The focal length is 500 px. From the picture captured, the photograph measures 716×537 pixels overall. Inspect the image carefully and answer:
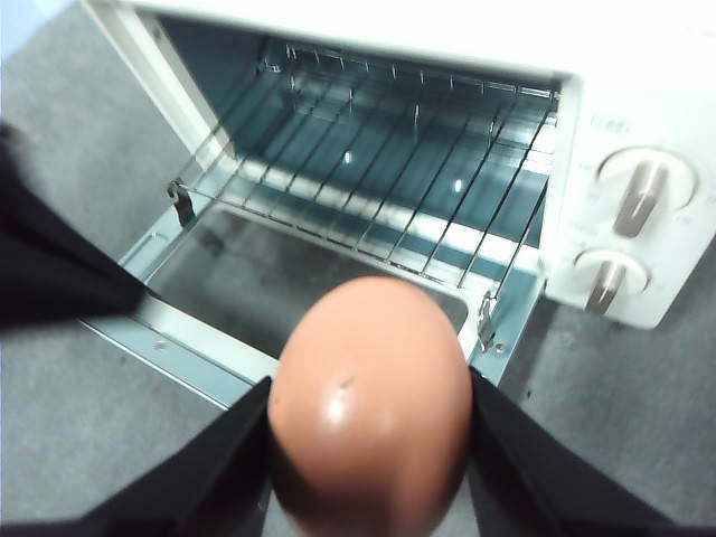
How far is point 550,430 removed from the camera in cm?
30.6

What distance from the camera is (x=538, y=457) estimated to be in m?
0.08

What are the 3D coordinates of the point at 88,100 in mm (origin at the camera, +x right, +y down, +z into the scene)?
(-318, -191, 579)

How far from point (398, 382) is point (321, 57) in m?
0.40

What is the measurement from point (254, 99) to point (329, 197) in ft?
0.36

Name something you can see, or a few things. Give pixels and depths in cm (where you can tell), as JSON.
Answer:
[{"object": "egg", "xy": [369, 392], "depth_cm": 8.7}, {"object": "open door", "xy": [203, 358]}]

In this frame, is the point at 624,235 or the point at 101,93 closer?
the point at 624,235

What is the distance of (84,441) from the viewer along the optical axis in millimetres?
362

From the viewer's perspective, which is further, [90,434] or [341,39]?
[90,434]

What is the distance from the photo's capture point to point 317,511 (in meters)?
0.09

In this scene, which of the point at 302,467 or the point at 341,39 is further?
the point at 341,39

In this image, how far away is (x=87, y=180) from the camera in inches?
19.98

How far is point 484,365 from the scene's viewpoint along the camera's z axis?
0.32 meters

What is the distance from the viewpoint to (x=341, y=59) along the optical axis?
1.397 feet

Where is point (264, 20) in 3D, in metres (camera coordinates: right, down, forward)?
(-0.048, -0.116, 0.238)

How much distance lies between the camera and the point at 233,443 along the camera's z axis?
0.09 metres

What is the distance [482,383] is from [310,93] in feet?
1.32

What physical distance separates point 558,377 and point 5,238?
296mm
